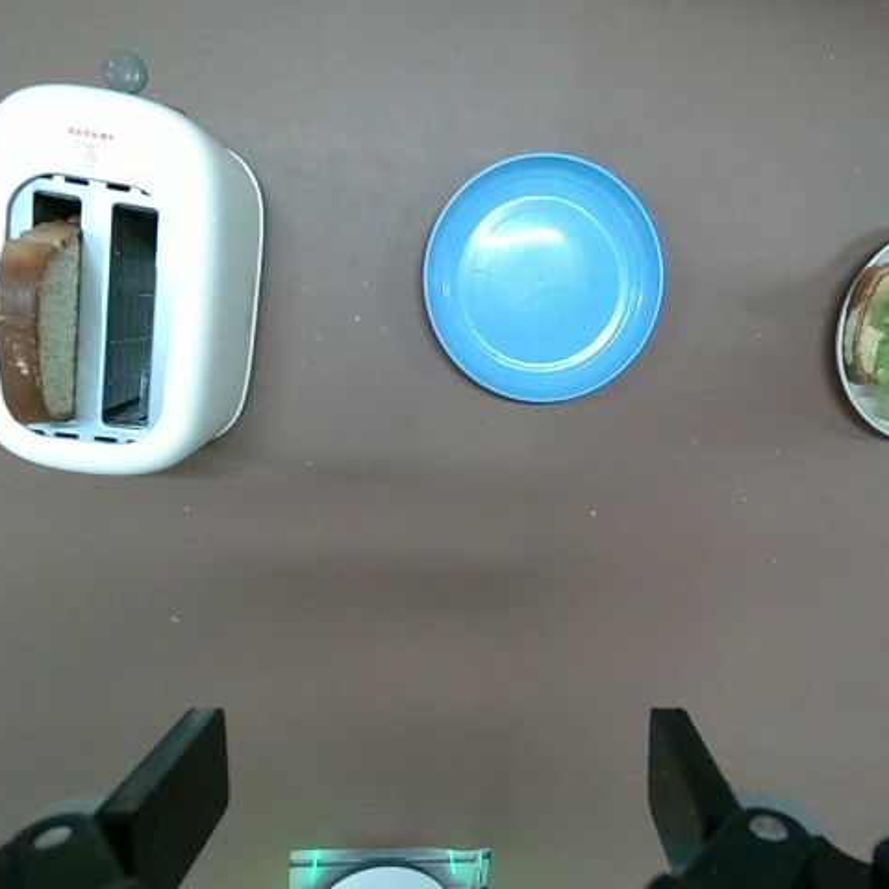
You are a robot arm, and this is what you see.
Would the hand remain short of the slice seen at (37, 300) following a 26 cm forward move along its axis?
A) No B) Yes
A
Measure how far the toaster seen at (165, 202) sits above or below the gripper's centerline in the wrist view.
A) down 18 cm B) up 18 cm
B
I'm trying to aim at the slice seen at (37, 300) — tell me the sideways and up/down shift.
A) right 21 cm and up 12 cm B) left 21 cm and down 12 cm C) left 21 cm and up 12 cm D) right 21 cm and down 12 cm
C
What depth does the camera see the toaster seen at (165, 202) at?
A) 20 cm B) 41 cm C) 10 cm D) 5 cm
B
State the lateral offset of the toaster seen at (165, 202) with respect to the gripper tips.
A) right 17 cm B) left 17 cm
B
